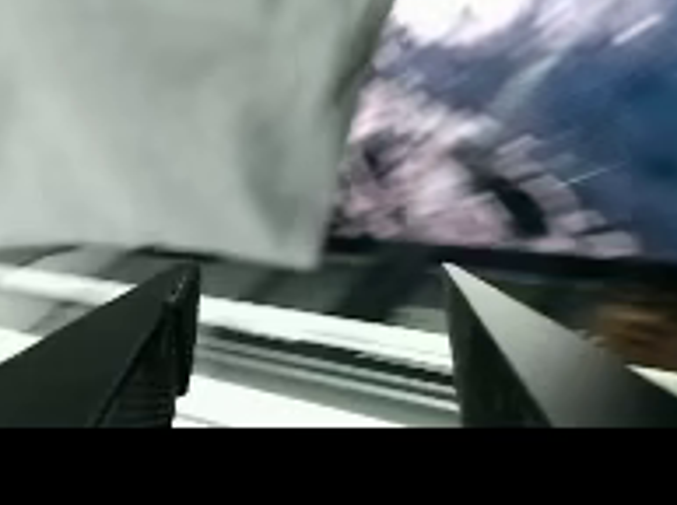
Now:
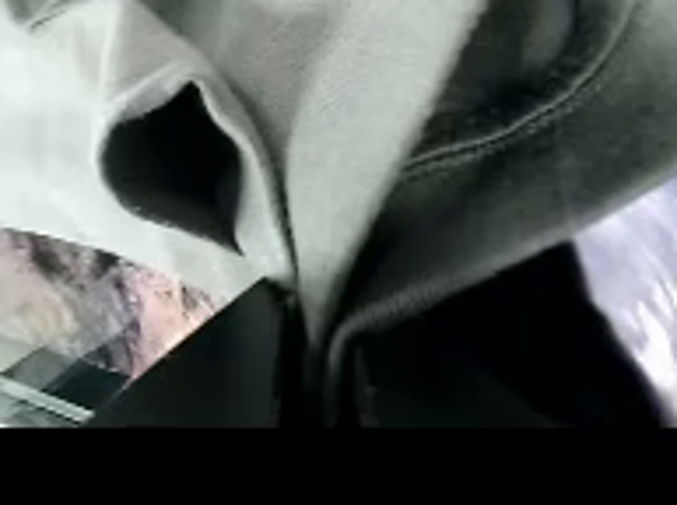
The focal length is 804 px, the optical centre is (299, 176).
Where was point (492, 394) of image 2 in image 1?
on the gripper
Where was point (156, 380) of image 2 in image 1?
on the gripper
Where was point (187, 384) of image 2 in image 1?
on the gripper
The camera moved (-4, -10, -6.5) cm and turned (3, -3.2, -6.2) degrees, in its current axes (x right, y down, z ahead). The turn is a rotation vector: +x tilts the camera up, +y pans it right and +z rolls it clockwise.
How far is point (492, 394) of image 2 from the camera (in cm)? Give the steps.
Same point in image 1: it moves with the camera, so can't triangulate
Depth: about 10.0 cm
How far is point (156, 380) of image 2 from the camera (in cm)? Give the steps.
Same point in image 1: it moves with the camera, so can't triangulate
Depth: about 11.6 cm
